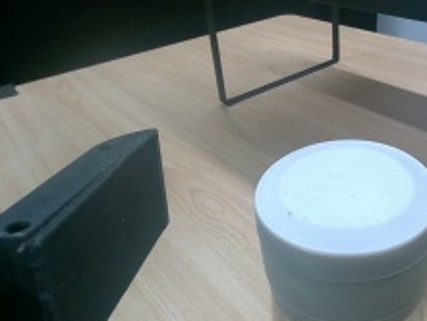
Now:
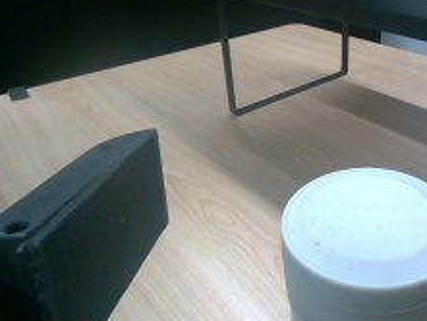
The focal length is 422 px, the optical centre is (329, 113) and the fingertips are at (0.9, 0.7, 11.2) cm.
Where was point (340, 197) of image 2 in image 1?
[315, 168]
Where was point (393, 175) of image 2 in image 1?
[371, 145]
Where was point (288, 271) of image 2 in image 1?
[263, 243]
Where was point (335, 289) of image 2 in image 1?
[306, 257]
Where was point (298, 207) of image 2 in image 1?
[273, 179]
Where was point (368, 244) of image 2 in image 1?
[342, 212]
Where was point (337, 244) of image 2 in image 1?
[310, 213]
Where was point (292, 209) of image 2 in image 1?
[267, 181]
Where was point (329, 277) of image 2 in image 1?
[300, 245]
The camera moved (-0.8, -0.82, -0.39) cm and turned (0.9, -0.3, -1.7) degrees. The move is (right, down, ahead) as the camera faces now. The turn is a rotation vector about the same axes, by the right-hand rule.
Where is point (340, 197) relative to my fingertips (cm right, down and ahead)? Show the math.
Match in image 1: (315, 168)
Lens distortion: small
With the camera's turn undone = (315, 168) rotated by (-0.9, 0.3, 1.7) degrees = (315, 174)
Disparity in x = 315 - 340 = -25 px
Pixels from centre = 315 - 329 = -14 px
Depth = (focal length · move right - pixels from centre · move ahead) / disparity = (422 · (-0.8) - (-14) · (-0.39)) / (-25) = (-337.6 - 5.46) / (-25) = -343.06 / (-25) = 13.7 cm
Right of the camera = (x - centre x) · depth / focal length = (340 - 329) · 13.7 / 422 = 0.4 cm
Down from the camera = (y - centre y) · depth / focal length = (197 - 113) · 13.7 / 422 = 2.7 cm
Offset = (right, down, depth) - fingertips = (0.4, 2.7, 13.7) - (0.9, 0.7, 11.2) = (-0.5, 2.0, 2.5) cm
Is that point where the fingertips would close? no
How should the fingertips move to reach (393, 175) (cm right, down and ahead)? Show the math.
Match in image 1: (371, 145)
Lens distortion: small
With the camera's turn undone = (371, 145) rotated by (-0.9, 0.3, 1.7) degrees = (372, 153)
Disparity in y = 153 - 175 = -22 px
Pixels from centre = 153 - 113 = 40 px
Depth = (focal length · move down - pixels from centre · move ahead) / disparity = (422 · (-0.82) - 40 · (-0.39)) / (-22) = (-346.04 - (-15.6)) / (-22) = -330.44 / (-22) = 15.0 cm
Right of the camera = (x - centre x) · depth / focal length = (393 - 329) · 15.0 / 422 = 2.3 cm
Down from the camera = (y - centre y) · depth / focal length = (175 - 113) · 15.0 / 422 = 2.2 cm
Offset = (right, down, depth) - fingertips = (2.3, 2.2, 15.0) - (0.9, 0.7, 11.2) = (1.4, 1.5, 3.8) cm
Is that point where the fingertips would close? no
